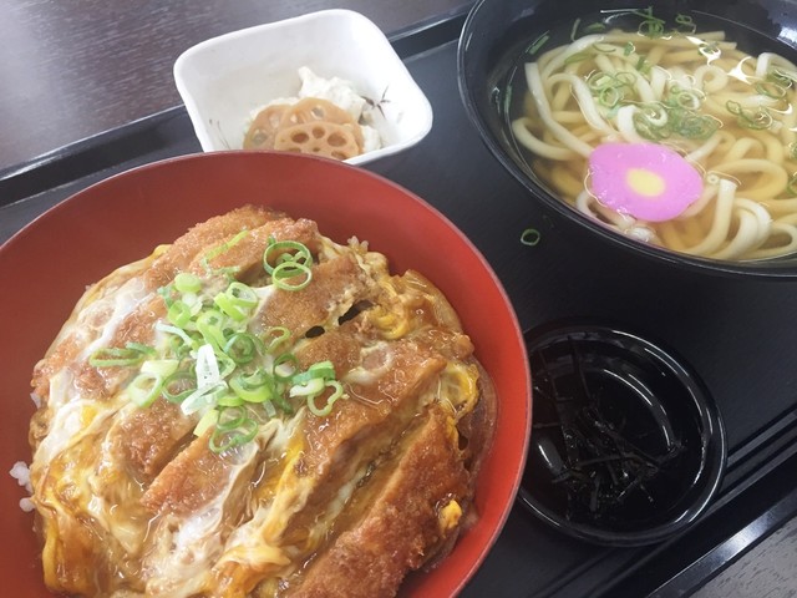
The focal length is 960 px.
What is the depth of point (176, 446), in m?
0.294
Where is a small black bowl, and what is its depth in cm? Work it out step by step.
Position in the image: (618, 437)
Endpoints: (565, 325), (665, 537)
Size in pixels = √((665 − 565)² + (537 − 325)²) = 234 px
True size ≈ 8.5 cm
Distance = focal length × true size / size in pixels = 960 × 8.5 / 234 = 34.9 cm
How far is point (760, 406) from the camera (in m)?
0.369
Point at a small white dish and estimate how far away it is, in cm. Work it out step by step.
Position in the image: (274, 75)
Endpoints: (174, 75), (414, 80)
Size in pixels = √((414 − 174)² + (80 − 75)²) = 240 px
True size ≈ 10.3 cm
Distance = focal length × true size / size in pixels = 960 × 10.3 / 240 = 41.2 cm
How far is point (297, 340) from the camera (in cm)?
30.8
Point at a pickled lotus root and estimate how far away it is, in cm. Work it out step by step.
Position in the image: (305, 130)
Endpoints: (250, 126), (361, 132)
Size in pixels = √((361 − 250)² + (132 − 126)²) = 111 px
True size ≈ 4.7 cm
Distance = focal length × true size / size in pixels = 960 × 4.7 / 111 = 40.6 cm
